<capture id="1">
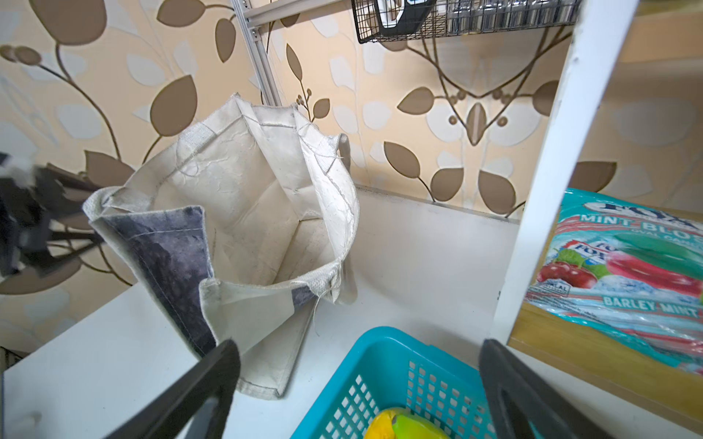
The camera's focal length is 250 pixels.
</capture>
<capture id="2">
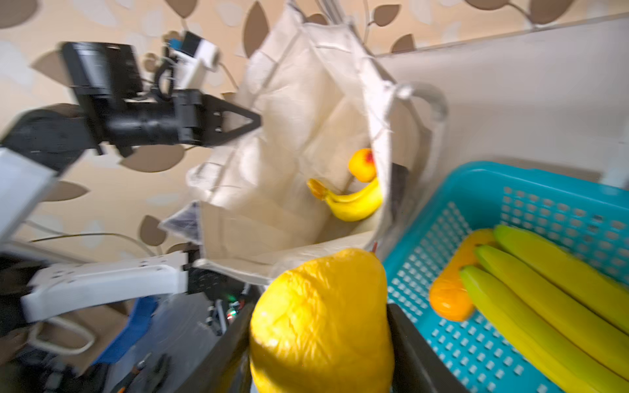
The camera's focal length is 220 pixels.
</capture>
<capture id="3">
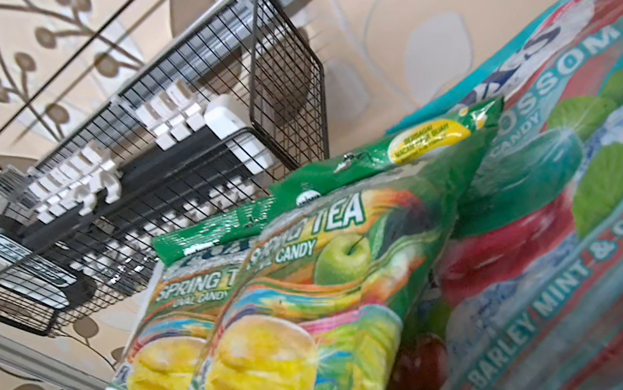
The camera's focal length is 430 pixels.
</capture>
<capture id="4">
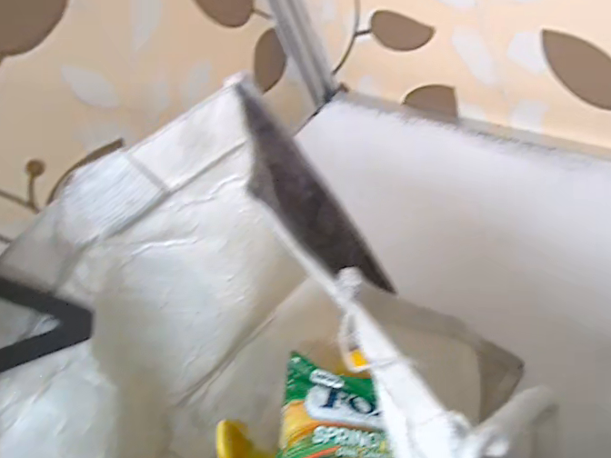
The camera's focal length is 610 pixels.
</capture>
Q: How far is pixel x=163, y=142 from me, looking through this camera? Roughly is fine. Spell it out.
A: Fifteen inches
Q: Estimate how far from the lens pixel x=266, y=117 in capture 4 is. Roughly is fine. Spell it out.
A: Fourteen inches
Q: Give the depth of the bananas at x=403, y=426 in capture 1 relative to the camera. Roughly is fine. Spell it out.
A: Nine inches
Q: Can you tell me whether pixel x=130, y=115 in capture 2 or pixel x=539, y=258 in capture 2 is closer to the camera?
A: Pixel x=539, y=258 in capture 2
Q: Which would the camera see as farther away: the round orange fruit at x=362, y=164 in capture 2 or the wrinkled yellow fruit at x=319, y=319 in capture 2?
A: The round orange fruit
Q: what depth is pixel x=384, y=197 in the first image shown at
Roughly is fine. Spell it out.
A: Twenty-five inches
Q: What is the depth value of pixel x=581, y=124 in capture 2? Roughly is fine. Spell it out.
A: Twelve inches
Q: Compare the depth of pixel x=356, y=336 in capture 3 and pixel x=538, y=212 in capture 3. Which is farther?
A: Pixel x=538, y=212 in capture 3
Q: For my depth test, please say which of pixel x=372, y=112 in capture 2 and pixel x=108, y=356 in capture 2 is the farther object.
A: Pixel x=108, y=356 in capture 2
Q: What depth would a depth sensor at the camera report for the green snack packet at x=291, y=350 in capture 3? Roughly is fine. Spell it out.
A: Four inches
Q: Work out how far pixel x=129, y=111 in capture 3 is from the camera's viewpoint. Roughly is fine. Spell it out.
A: Seventeen inches
